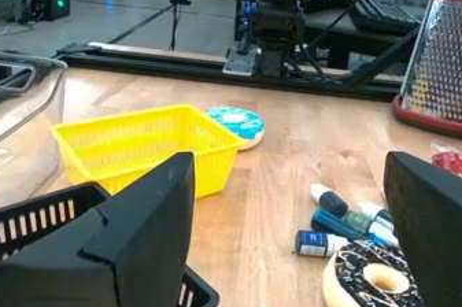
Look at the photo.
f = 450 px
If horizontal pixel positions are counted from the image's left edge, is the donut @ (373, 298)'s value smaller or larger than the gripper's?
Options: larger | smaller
larger
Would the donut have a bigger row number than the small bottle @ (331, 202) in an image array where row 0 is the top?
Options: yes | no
yes
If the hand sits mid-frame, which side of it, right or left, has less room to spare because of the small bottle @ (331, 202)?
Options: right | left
right
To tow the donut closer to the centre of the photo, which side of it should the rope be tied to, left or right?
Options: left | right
left
